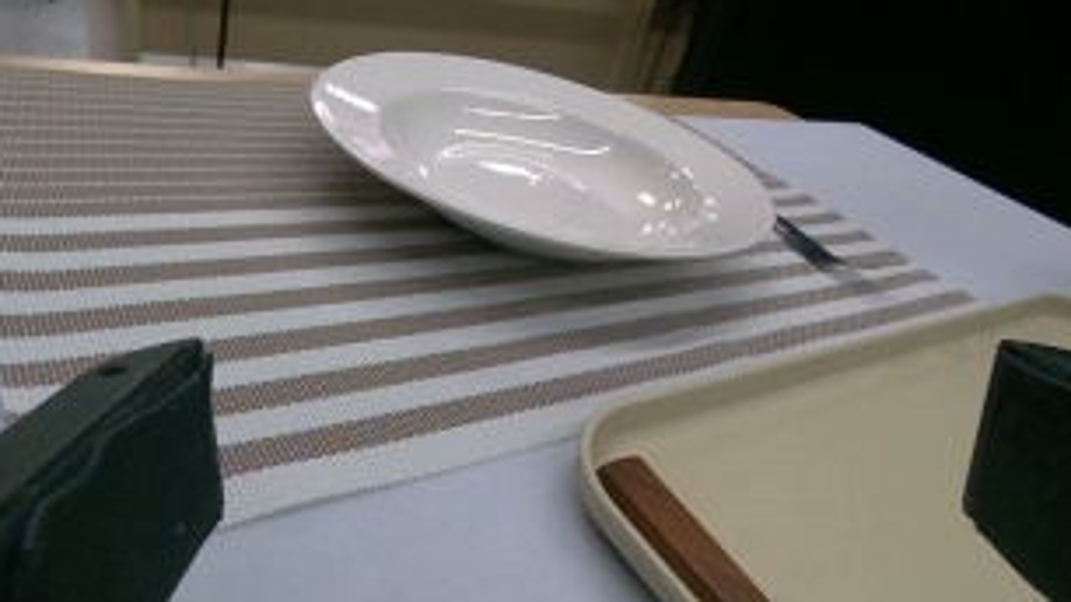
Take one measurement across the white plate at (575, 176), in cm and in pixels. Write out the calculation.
Physical span: about 20.1 cm
Opposite edges: (312, 88), (760, 237)
Apparent span = sqrt((760 - 312)^2 + (237 - 88)^2) = 472 px
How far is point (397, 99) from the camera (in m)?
0.363
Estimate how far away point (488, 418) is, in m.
0.231
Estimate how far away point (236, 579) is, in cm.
16.6
